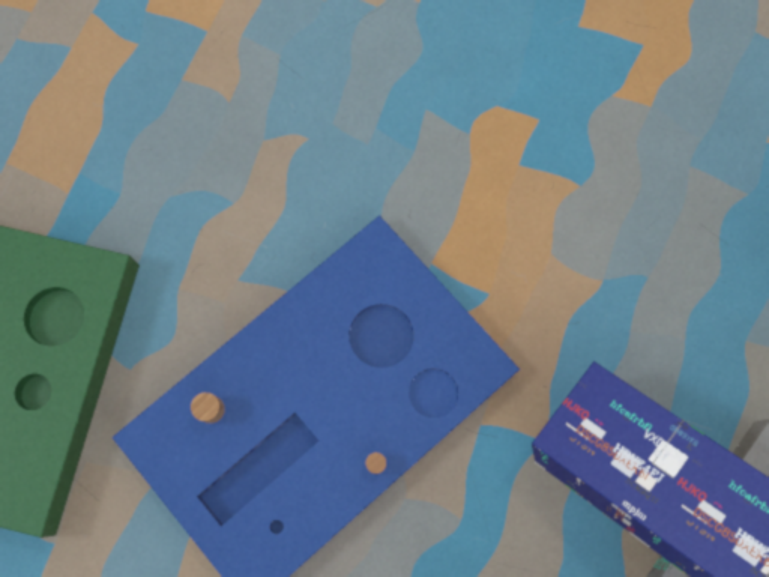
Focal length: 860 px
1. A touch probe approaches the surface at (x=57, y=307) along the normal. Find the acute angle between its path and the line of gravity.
0 degrees
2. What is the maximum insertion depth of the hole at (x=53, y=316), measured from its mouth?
0.7 centimeters
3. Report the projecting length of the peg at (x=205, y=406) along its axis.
1.4 centimeters
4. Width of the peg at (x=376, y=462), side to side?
0.9 centimeters
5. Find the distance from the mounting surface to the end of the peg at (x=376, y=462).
0.9 centimeters
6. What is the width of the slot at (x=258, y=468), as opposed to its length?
1.7 centimeters
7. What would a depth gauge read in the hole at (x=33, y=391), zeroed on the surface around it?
0.8 centimeters
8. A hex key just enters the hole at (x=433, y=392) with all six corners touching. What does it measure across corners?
2.2 centimeters
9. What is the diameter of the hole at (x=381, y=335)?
2.9 centimeters
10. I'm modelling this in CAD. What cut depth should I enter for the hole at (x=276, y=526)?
0.5 centimeters
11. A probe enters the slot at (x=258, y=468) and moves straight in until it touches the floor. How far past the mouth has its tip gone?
0.9 centimeters
